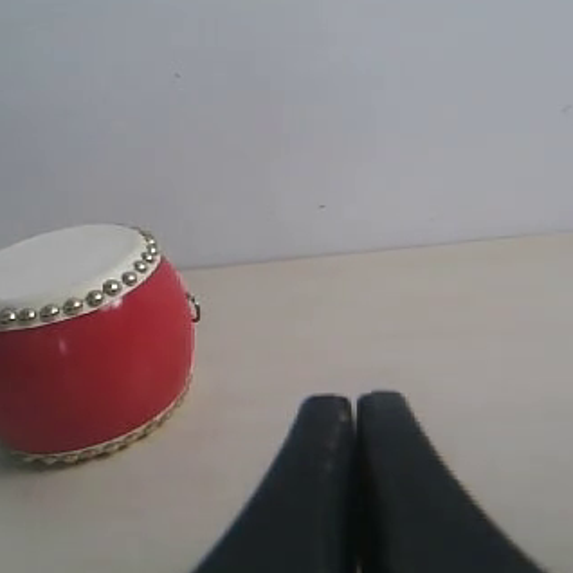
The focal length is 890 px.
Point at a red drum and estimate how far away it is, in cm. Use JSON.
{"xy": [72, 321], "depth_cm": 47.4}
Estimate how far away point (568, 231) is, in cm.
68.8
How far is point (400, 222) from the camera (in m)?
0.706
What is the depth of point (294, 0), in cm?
63.3
